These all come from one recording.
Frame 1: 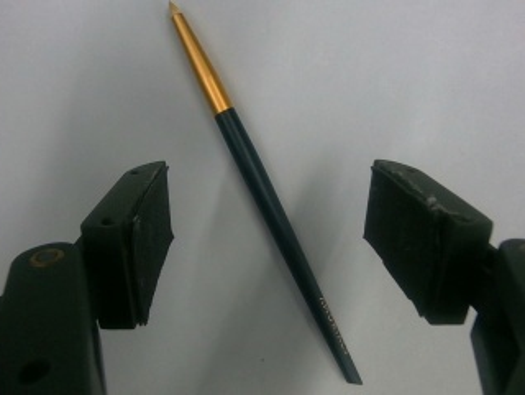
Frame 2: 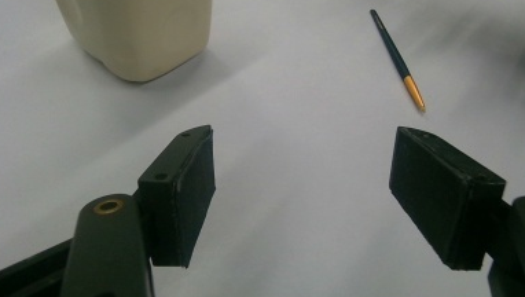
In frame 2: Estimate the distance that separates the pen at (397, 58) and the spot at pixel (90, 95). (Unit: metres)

The pen at (397, 58) and the spot at pixel (90, 95) sit about 0.269 m from each other.

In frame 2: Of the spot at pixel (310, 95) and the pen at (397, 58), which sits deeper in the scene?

When the spot at pixel (310, 95) and the pen at (397, 58) are compared by camera distance, the farther is the pen at (397, 58).

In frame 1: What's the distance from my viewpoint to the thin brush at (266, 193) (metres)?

Along the camera's viewing axis, the thin brush at (266, 193) is 0.123 m out.

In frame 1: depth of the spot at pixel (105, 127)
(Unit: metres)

Along the camera's viewing axis, the spot at pixel (105, 127) is 0.120 m out.

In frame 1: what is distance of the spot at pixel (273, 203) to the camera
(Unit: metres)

The photo places the spot at pixel (273, 203) at a depth of 0.123 m.

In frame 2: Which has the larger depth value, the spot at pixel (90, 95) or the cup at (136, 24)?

Between the spot at pixel (90, 95) and the cup at (136, 24), the one lying at greater depth is the spot at pixel (90, 95).

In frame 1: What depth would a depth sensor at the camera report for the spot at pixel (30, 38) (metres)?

The range from the camera to the spot at pixel (30, 38) is 0.116 m.

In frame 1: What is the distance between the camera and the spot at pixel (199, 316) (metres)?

Measured from the camera, the spot at pixel (199, 316) is 0.126 m away.

